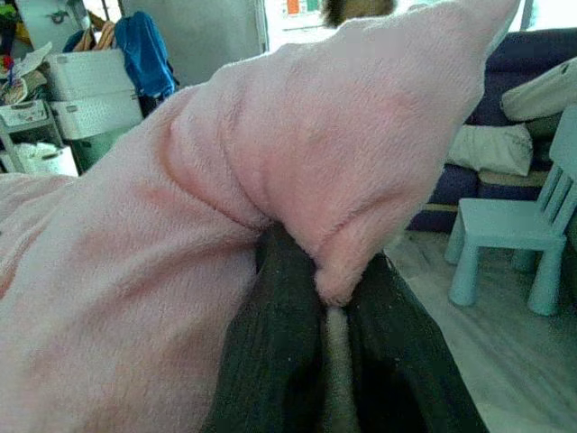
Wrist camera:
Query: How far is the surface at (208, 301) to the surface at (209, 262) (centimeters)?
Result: 1.0 centimeters
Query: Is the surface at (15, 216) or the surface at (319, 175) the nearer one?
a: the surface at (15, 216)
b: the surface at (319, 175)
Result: b
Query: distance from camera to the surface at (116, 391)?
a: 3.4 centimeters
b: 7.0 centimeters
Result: b
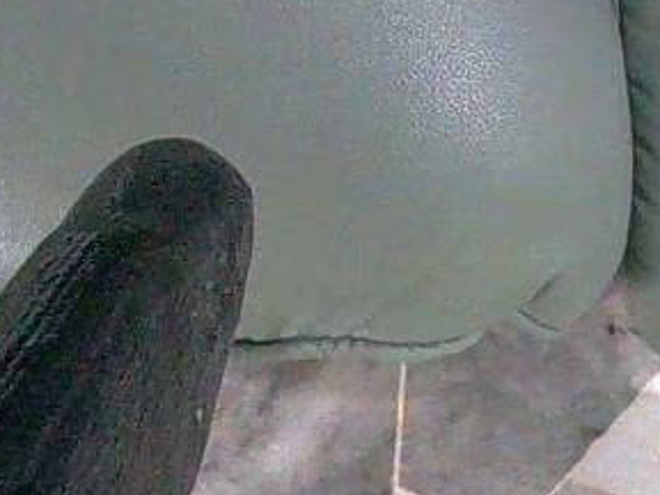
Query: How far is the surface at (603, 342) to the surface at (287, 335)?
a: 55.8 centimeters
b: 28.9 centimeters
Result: a
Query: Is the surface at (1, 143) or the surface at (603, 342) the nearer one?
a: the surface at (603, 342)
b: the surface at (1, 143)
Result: b
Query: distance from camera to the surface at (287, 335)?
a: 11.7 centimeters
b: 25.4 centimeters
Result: b
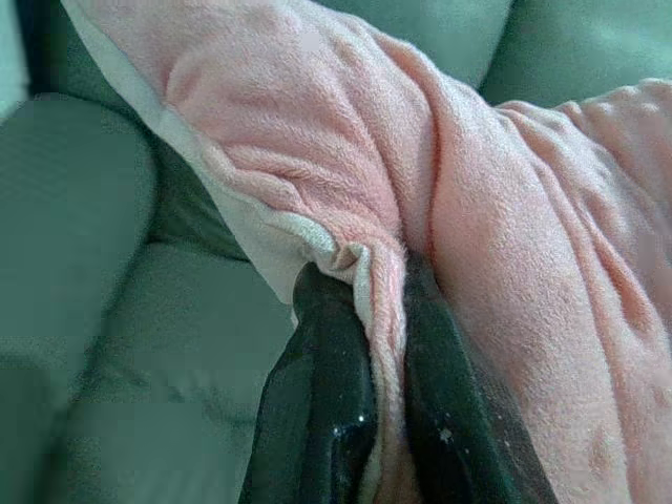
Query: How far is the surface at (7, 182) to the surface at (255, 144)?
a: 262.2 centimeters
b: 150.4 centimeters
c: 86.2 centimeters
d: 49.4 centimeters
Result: d
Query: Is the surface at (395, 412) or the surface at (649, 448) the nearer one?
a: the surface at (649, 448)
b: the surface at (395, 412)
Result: b
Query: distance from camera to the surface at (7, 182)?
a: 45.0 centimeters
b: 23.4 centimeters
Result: a
